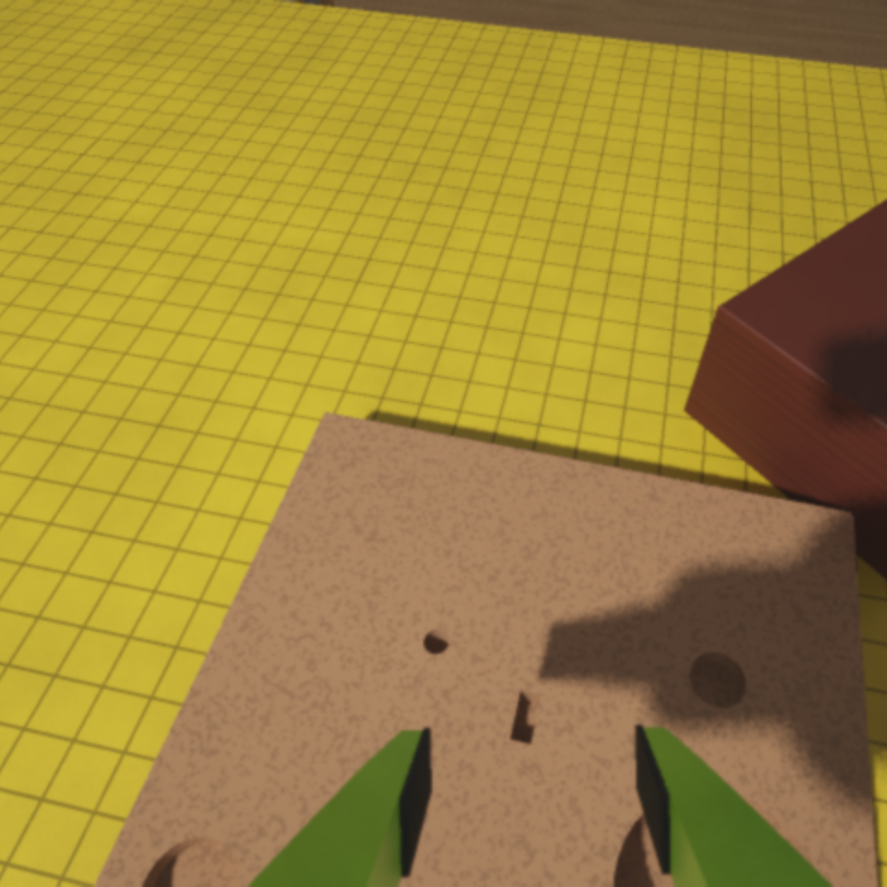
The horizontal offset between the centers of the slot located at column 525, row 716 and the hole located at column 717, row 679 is 5.4cm.
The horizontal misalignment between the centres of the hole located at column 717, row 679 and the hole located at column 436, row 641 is 7.9cm.
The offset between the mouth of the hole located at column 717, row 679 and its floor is 0.7cm.
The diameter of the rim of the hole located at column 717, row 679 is 1.6cm.
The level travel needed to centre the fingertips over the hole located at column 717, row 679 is 6.3cm.
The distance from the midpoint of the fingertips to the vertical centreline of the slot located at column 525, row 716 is 2.2cm.
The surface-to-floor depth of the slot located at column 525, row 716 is 0.8cm.
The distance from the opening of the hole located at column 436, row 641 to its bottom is 0.8cm.
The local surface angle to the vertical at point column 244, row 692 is 90 degrees.
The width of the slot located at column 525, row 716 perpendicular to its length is 0.6cm.
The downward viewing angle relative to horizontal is 53 degrees.
